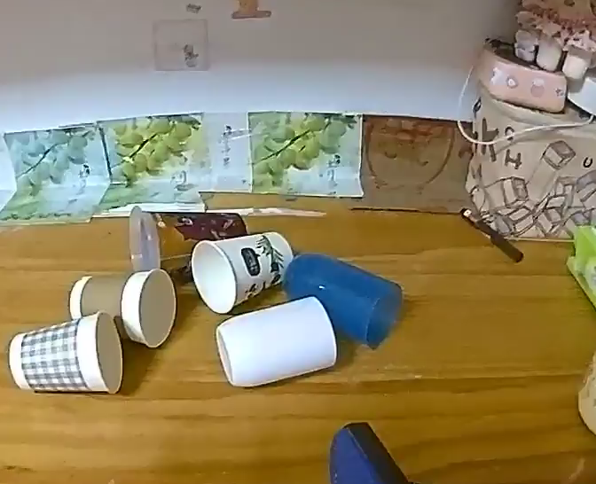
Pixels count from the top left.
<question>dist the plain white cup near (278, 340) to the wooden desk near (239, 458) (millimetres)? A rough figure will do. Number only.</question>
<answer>99</answer>
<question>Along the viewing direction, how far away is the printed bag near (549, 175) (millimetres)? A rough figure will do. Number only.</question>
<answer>614</answer>
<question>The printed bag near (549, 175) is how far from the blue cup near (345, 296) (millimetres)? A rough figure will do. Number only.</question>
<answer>331</answer>
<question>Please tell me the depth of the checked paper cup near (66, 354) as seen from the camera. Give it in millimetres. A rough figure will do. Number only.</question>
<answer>397</answer>
